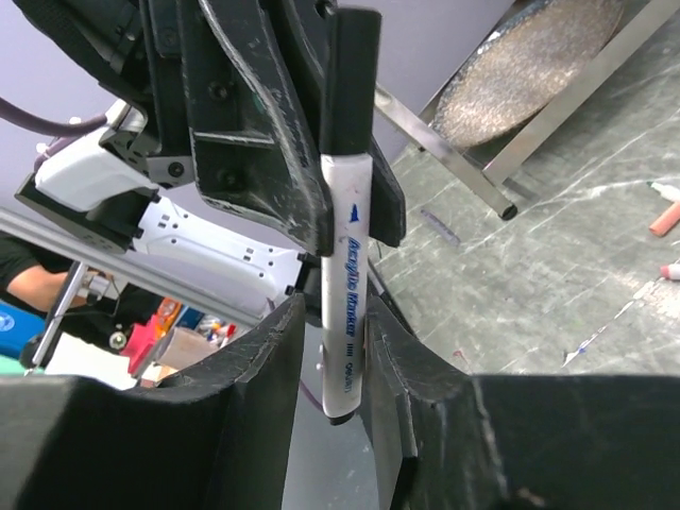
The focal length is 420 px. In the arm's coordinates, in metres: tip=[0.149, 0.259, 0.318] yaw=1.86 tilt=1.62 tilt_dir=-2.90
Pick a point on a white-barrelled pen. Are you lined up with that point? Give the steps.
White-barrelled pen: at (345, 298)
Going straight down, the gripper lands at: (660, 479)
Gap right in the image ≈ 0.025 m (measured parallel to the ground, though from here the point appears left of the landing spot)
Gap up in the image ≈ -0.020 m (measured parallel to the ground, though from here the point appears above the landing spot)
Image right, in the arm's axes = (cos(yaw), sin(yaw)) = (cos(1.86), sin(1.86)) = (-0.285, 0.958)
Image up, in the arm's axes = (-sin(yaw), cos(yaw)) = (-0.958, -0.285)
Move = gap right × image right + gap up × image up = 0.025 × (-0.285, 0.958) + (-0.020) × (-0.958, -0.285) = (0.012, 0.030) m
New position = tip + move = (0.149, 0.259) + (0.012, 0.030) = (0.161, 0.289) m
Distance to move = √(0.012² + 0.030²) = 0.032 m
Lined up (within 0.02 m)? 0.032 ≥ 0.02, so no
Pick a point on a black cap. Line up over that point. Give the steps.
Black cap: at (351, 85)
Going straight down, the gripper lands at: (660, 479)
Gap right in the image ≈ 0.062 m (measured parallel to the ground, though from here the point appears left of the landing spot)
Gap up in the image ≈ 0.002 m
Image right, in the arm's axes = (cos(yaw), sin(yaw)) = (cos(1.86), sin(1.86)) = (-0.285, 0.958)
Image up, in the arm's axes = (-sin(yaw), cos(yaw)) = (-0.958, -0.285)
Move = gap right × image right + gap up × image up = 0.062 × (-0.285, 0.958) + 0.002 × (-0.958, -0.285) = (-0.020, 0.059) m
New position = tip + move = (0.149, 0.259) + (-0.020, 0.059) = (0.129, 0.318) m
Distance to move = √((-0.020)² + 0.059²) = 0.062 m
Lined up already (within 0.02 m)? 0.062 ≥ 0.02, so no
